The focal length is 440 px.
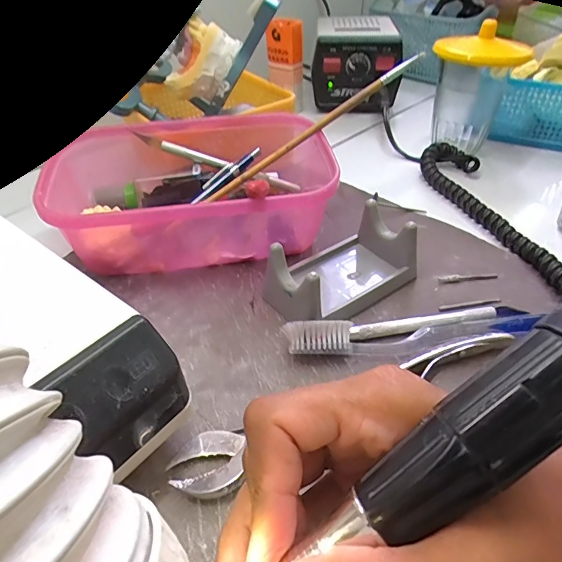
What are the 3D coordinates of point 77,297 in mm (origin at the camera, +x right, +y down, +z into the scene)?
(-93, 8, 202)

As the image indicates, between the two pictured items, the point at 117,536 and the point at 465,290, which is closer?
the point at 117,536

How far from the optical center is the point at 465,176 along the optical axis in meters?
0.42

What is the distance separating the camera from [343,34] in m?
0.49

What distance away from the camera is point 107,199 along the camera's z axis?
0.33 meters

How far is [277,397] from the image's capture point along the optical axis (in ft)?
0.46

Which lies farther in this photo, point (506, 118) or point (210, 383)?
point (506, 118)

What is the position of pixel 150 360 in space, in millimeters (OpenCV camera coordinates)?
(-54, 33, 185)

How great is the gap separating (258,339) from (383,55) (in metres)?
0.38

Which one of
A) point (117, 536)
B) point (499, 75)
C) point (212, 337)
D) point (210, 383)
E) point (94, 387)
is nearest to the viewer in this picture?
point (117, 536)

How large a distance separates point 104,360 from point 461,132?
0.39 m

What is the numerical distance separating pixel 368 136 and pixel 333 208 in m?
0.16

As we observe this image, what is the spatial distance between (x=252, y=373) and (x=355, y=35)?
40.9 cm

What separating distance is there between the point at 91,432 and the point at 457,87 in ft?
1.33

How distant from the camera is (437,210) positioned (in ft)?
1.30

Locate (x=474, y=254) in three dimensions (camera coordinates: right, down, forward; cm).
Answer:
(14.2, -2.0, 32.5)

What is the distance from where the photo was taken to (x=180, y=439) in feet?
0.72

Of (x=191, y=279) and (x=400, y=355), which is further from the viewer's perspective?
(x=191, y=279)

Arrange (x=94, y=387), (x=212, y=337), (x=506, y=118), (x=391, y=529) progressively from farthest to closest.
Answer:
(x=506, y=118) → (x=212, y=337) → (x=94, y=387) → (x=391, y=529)

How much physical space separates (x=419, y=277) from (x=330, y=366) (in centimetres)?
10.2

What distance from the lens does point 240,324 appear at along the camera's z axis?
0.911 feet

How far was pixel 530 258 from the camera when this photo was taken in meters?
0.31

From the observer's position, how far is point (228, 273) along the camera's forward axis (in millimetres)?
314
